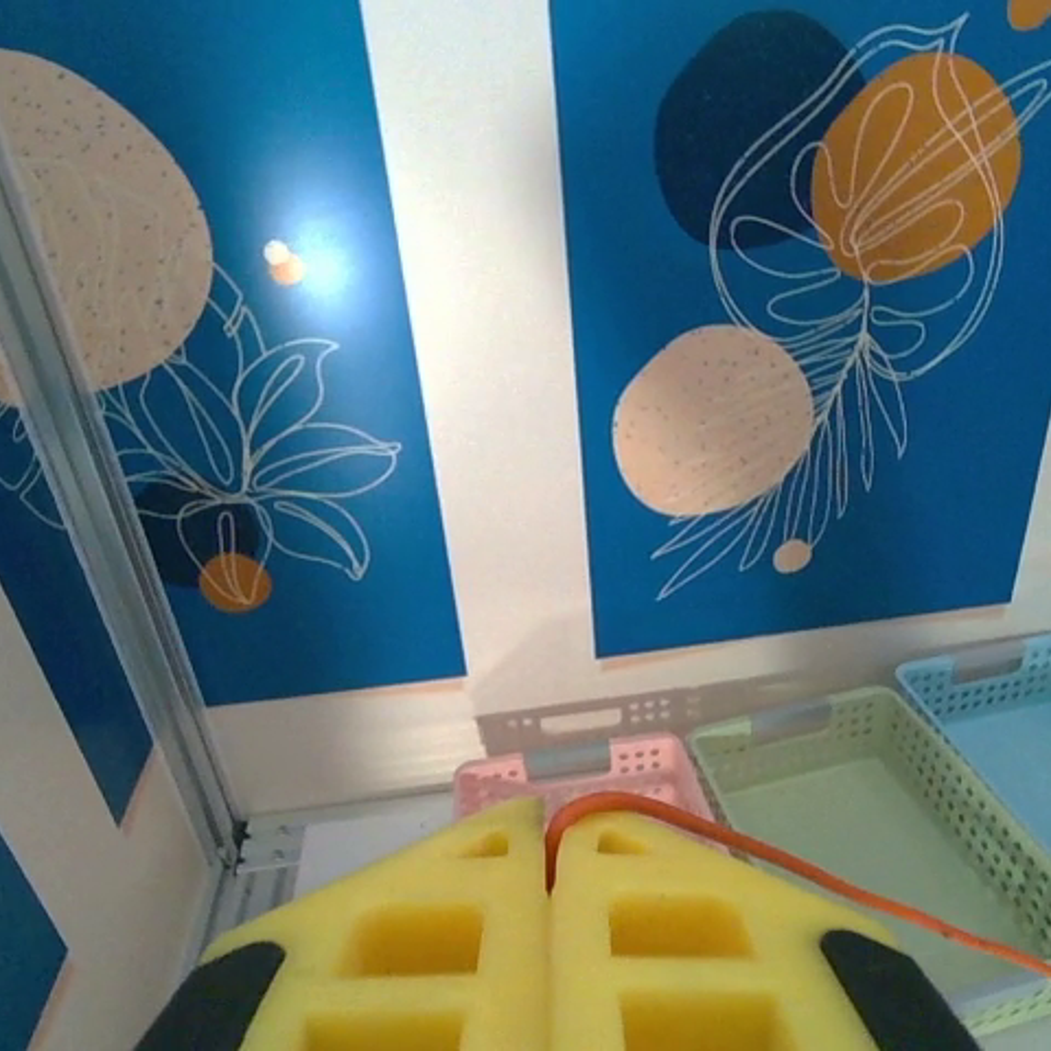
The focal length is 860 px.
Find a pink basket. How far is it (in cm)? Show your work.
Position in the image: (649, 765)
Opposite edges: (456, 776), (697, 776)
Apparent size = 697 - 456 = 241 px
True size ≈ 21.4 cm
Depth = focal length × true size / apparent size = 860 × 21.4 / 241 = 76.4 cm
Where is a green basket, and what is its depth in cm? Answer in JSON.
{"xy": [848, 782], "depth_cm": 82.1}
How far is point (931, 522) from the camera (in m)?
0.792
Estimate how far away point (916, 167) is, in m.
0.637
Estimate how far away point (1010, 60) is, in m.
0.608
